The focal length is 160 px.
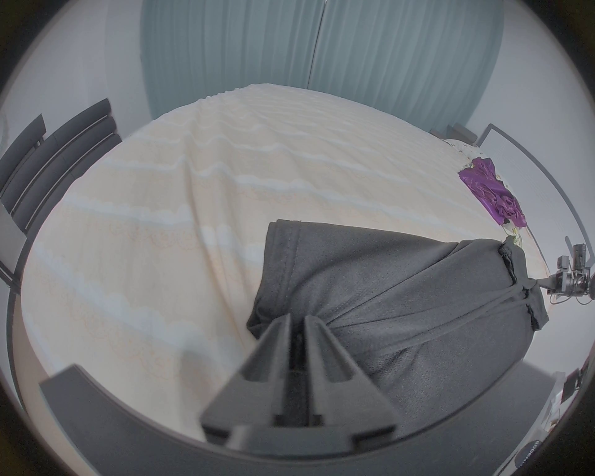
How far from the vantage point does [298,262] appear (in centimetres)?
10.2

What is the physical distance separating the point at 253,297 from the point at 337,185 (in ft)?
0.465

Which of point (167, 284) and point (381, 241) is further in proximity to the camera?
point (381, 241)

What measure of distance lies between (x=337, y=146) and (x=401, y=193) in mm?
127

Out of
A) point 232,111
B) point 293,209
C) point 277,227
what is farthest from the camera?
point 232,111

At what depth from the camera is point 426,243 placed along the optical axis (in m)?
0.127

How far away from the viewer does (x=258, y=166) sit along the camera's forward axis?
0.556ft

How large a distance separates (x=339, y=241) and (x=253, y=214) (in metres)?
0.070

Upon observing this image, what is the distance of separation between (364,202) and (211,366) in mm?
185

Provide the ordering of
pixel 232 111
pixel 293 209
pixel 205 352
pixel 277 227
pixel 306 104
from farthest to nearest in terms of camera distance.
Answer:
1. pixel 306 104
2. pixel 232 111
3. pixel 293 209
4. pixel 277 227
5. pixel 205 352

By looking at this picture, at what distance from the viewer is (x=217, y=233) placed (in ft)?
0.358

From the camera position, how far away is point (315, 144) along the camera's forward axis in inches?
8.88

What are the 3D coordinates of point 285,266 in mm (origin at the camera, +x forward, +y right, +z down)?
(100, -7, 18)

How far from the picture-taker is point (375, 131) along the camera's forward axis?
371 millimetres

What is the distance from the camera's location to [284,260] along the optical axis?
0.333 ft

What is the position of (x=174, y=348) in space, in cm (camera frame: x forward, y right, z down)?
(6.3, -6.6, 6.0)

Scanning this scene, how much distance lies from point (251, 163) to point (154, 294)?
0.157 metres

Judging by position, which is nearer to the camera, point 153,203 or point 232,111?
point 153,203

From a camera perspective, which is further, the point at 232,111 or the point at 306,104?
the point at 306,104

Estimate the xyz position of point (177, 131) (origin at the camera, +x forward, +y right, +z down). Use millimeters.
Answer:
(207, -205, -183)

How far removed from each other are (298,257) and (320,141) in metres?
0.220

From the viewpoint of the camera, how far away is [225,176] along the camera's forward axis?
0.482ft

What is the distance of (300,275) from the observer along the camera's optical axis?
0.323ft
